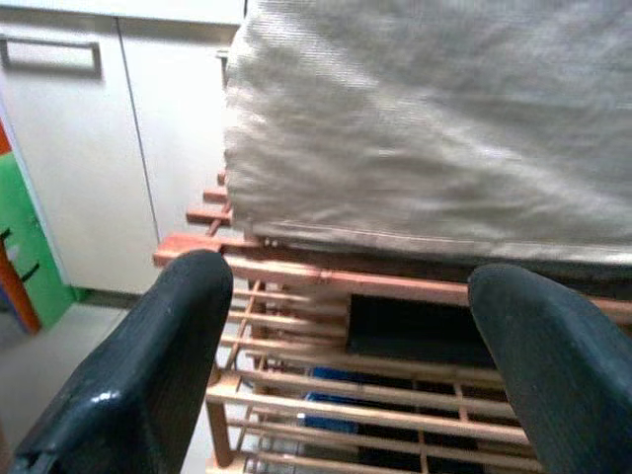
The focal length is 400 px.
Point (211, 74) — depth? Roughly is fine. It's roughly 723 mm from the lens.
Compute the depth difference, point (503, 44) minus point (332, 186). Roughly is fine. About -75 mm.
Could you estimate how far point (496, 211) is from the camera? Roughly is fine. Somewhere near 298 mm.
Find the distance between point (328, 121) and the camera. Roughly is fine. Roughly 283 mm from the viewpoint.
